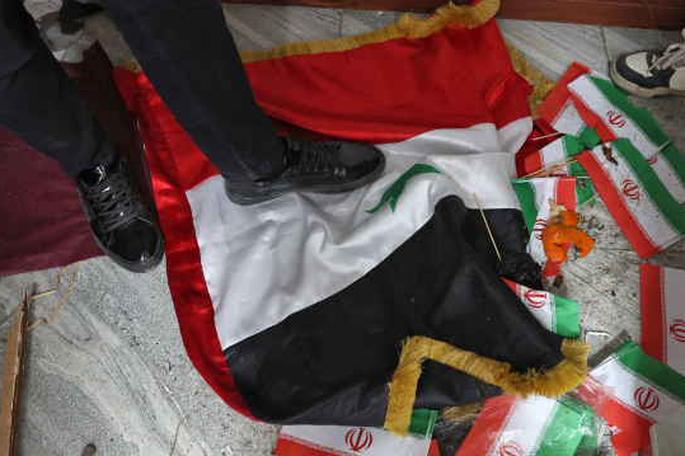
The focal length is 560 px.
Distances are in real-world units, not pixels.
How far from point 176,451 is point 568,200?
0.87 m

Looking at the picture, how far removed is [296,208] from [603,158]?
0.66 m

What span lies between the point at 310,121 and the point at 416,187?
290 mm

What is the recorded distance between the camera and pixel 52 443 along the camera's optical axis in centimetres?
99

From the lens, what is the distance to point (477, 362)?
0.91m

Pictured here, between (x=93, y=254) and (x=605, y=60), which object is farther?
(x=605, y=60)

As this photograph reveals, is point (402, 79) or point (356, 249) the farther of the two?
point (402, 79)

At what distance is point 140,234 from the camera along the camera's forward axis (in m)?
1.10

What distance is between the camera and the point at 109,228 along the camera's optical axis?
1100 millimetres

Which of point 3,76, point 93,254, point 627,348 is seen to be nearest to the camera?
point 3,76

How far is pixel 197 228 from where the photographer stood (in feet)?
3.66

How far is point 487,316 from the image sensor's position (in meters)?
0.96

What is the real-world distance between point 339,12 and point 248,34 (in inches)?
9.5

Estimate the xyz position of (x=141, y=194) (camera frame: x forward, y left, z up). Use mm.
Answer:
(1207, 412, 68)

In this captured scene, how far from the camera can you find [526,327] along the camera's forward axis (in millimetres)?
928

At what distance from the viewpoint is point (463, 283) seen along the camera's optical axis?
98cm

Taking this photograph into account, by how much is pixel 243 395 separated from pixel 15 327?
44 centimetres

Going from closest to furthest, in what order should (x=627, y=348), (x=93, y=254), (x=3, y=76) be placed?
(x=3, y=76) → (x=627, y=348) → (x=93, y=254)

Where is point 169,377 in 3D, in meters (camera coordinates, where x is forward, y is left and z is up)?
(1.03, 0.30, -0.27)

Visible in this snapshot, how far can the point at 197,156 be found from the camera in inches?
46.5

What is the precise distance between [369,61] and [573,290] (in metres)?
0.68

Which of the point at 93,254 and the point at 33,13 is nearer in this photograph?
the point at 93,254

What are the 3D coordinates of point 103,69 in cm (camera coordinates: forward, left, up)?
(137, 55, 37)
